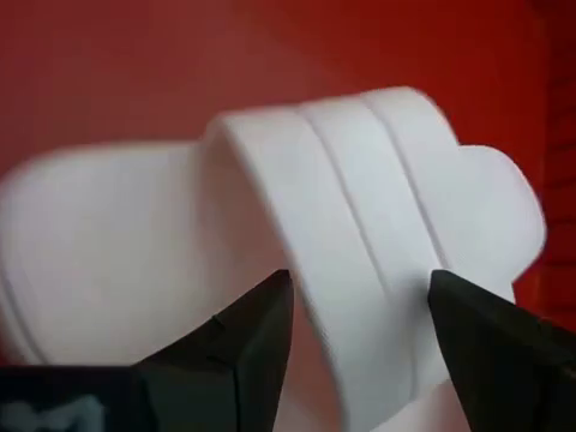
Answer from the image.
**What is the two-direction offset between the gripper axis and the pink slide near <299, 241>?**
left 0.7 inches; up 0.6 inches

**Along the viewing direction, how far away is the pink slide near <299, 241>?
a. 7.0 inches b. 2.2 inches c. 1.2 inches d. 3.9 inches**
d.

